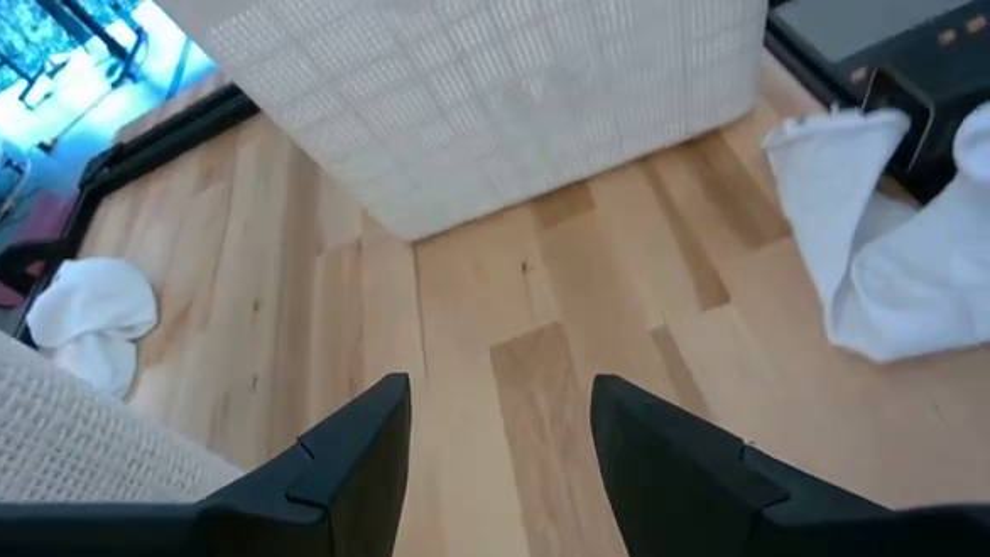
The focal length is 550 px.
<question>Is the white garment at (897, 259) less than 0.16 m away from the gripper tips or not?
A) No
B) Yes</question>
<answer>A</answer>
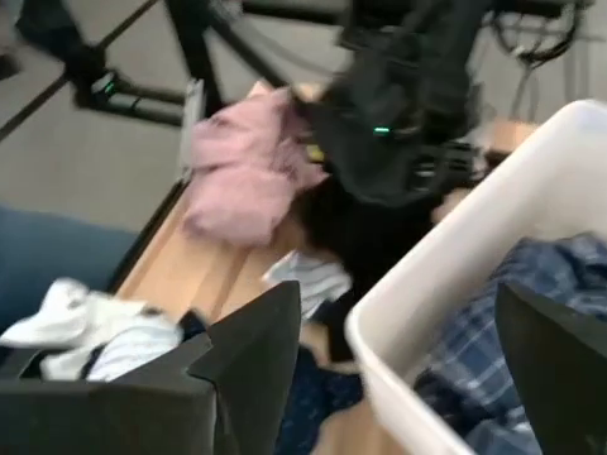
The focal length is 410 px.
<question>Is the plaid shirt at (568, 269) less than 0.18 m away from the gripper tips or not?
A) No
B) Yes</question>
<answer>A</answer>
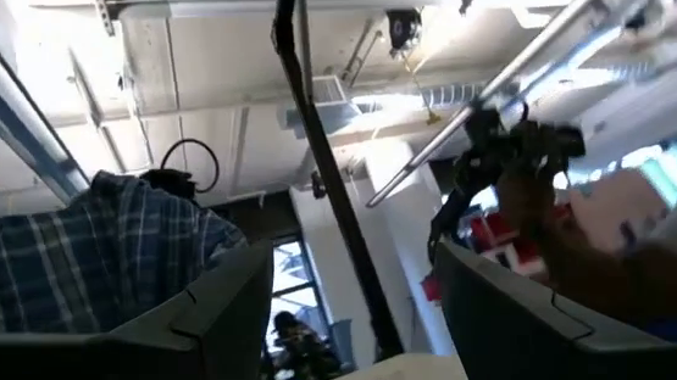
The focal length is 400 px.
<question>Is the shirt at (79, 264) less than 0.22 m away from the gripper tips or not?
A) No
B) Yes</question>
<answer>A</answer>
